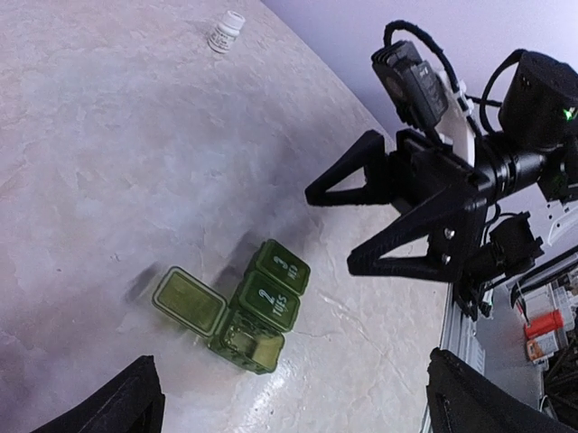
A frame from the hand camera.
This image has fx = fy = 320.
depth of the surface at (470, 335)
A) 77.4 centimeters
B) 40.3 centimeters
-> B
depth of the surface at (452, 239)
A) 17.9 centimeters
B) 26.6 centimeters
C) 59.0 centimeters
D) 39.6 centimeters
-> A
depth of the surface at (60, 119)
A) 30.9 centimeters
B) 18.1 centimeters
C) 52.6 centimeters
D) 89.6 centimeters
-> B
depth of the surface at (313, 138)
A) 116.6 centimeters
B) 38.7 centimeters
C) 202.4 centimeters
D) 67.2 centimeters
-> B
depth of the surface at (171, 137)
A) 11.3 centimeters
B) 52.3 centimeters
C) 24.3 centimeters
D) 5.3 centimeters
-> C
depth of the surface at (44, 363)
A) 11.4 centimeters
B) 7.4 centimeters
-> A
